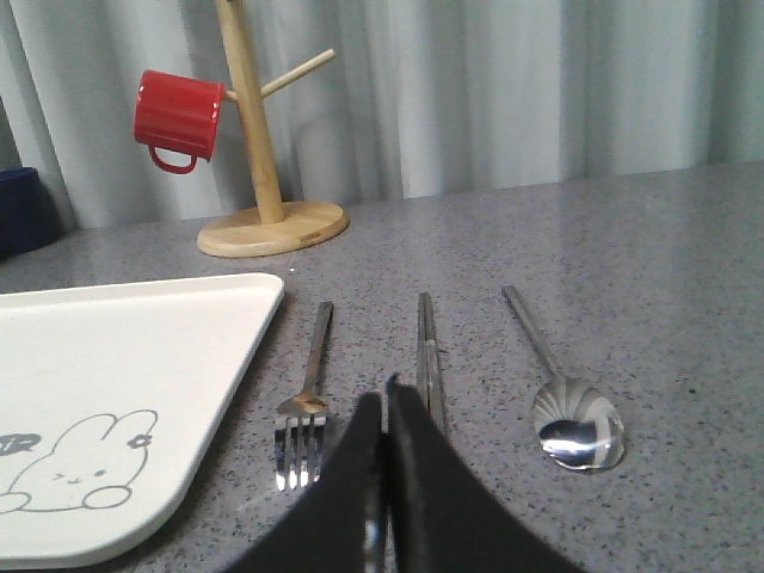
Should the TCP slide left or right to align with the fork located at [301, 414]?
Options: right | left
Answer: left
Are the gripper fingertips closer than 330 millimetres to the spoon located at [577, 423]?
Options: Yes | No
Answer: Yes
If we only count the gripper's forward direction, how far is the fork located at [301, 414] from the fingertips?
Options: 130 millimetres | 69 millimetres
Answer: 130 millimetres
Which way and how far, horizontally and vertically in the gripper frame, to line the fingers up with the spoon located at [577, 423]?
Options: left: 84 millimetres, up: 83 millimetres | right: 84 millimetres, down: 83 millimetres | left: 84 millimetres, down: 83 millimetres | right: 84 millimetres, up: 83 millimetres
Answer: right: 84 millimetres, down: 83 millimetres
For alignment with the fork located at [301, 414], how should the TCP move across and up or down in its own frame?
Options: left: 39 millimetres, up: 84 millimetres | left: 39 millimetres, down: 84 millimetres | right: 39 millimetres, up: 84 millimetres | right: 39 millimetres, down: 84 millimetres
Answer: left: 39 millimetres, down: 84 millimetres
